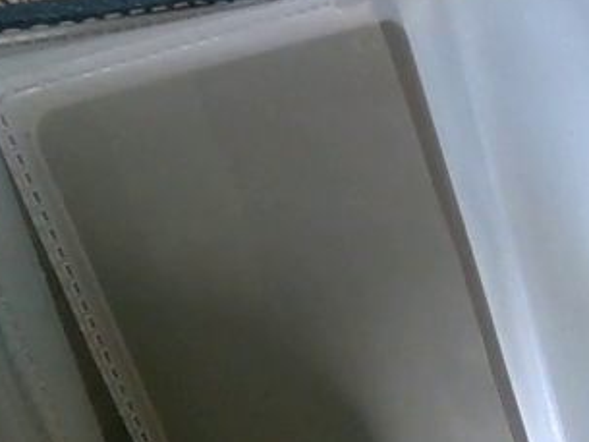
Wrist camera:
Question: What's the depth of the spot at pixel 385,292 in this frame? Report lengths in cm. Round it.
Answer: About 11 centimetres.

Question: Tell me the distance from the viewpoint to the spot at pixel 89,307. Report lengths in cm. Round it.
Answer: Roughly 9 centimetres from the viewpoint.

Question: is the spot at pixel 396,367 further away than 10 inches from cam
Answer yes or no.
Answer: no

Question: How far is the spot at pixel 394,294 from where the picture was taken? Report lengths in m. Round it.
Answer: Somewhere near 0.11 metres.

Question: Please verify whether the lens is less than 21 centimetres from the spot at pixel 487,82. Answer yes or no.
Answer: yes

